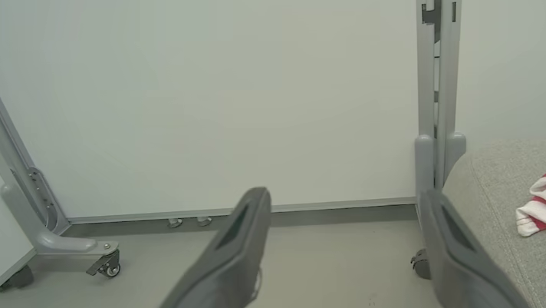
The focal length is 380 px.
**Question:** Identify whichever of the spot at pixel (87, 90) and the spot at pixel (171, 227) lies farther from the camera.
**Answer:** The spot at pixel (171, 227).

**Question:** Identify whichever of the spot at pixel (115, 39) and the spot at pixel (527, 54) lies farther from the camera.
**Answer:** The spot at pixel (115, 39).

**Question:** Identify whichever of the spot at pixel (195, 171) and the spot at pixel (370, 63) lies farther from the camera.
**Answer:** The spot at pixel (195, 171).

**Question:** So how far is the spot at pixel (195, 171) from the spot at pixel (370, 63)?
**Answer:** 19 in.

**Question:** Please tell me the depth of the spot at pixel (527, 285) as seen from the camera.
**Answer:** 11 in.

